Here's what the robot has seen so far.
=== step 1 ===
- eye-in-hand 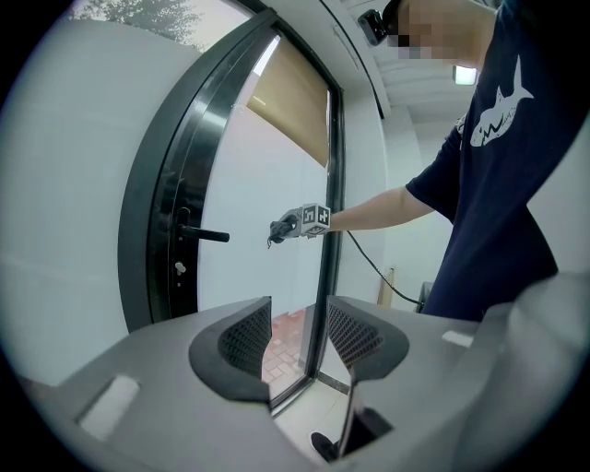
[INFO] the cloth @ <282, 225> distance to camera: 50.1 cm
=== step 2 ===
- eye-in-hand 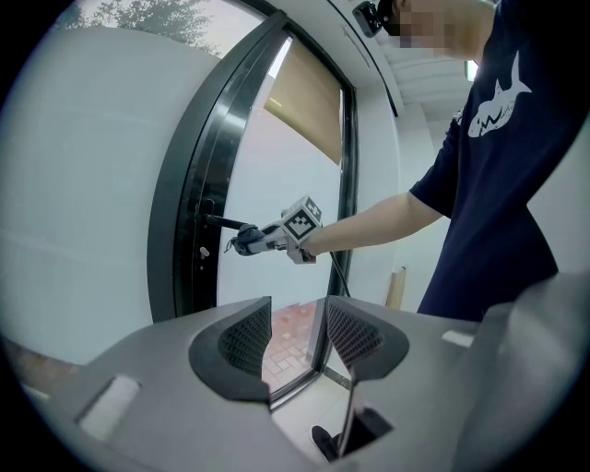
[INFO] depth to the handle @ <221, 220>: 33.9 cm
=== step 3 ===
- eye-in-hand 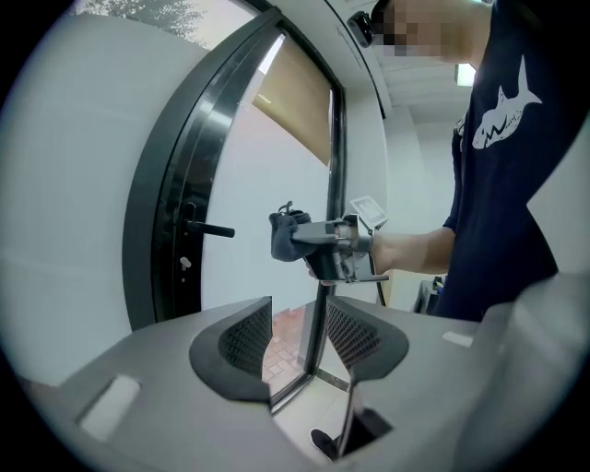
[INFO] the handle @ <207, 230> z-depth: 29.6 cm
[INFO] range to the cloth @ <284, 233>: 21.0 cm
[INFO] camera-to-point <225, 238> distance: 39.9 cm
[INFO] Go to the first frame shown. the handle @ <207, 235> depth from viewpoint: 29.7 cm
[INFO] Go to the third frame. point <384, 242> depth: 21.8 cm
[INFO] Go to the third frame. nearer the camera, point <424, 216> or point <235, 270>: point <235, 270>
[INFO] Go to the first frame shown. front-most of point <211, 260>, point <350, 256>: point <211, 260>
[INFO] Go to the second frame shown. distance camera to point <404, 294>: 101.9 cm
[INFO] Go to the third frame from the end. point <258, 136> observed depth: 45.3 cm
